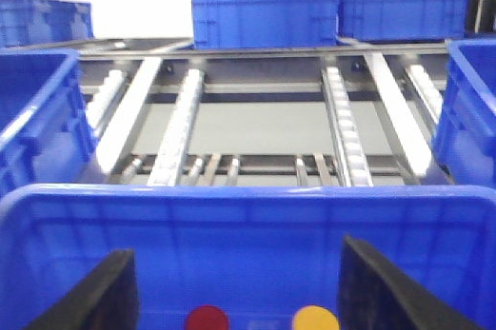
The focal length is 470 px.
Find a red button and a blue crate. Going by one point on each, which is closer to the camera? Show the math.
Red button: pixel (206, 327), depth ≈ 39.6 cm
Blue crate: pixel (254, 252), depth ≈ 43.7 cm
Compare the depths: 39.6 < 43.7
Answer: red button
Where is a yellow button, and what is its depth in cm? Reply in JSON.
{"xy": [316, 328], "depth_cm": 38.7}
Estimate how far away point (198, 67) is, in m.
1.06
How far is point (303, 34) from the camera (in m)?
1.40
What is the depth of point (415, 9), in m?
1.67
